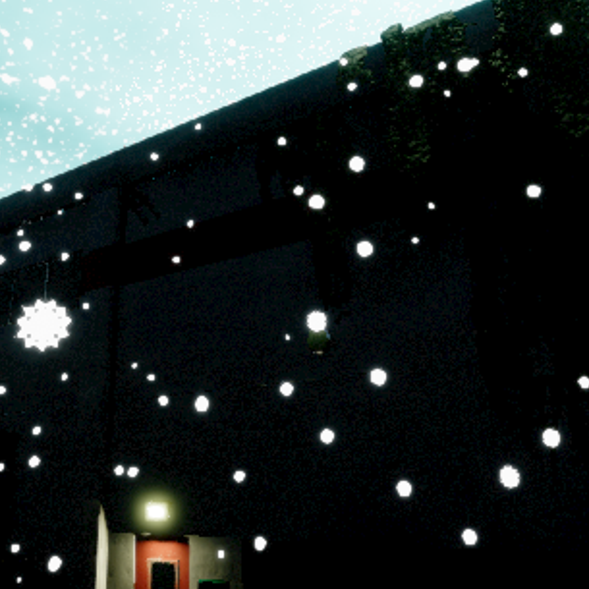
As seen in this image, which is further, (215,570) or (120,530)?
(120,530)

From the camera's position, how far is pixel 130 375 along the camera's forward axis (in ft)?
46.3

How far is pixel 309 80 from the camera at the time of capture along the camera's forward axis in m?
12.0

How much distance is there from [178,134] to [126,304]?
410cm

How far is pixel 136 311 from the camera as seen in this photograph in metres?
14.3

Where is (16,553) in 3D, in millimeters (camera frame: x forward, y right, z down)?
(15410, -6292, 5592)

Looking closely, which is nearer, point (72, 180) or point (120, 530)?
point (120, 530)

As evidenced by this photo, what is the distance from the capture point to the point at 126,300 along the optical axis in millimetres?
14554

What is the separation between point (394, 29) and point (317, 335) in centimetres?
582

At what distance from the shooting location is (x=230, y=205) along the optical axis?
43.0ft

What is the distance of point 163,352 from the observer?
13.7m

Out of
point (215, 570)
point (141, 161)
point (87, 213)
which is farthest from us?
point (87, 213)

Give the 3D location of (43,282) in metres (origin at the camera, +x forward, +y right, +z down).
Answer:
(16.70, -6.69, -0.46)

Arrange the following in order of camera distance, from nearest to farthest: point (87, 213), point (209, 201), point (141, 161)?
point (209, 201), point (141, 161), point (87, 213)

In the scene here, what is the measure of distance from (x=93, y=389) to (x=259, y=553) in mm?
5208

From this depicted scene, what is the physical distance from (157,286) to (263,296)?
3016 millimetres

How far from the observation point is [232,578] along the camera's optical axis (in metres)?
12.0

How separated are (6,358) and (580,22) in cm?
1548

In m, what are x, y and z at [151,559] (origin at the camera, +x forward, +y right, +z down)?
(13.11, -2.75, 4.86)

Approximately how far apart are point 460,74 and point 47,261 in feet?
38.9

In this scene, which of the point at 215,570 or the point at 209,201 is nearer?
the point at 215,570

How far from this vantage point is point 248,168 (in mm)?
12965

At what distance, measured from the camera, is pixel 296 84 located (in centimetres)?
1223
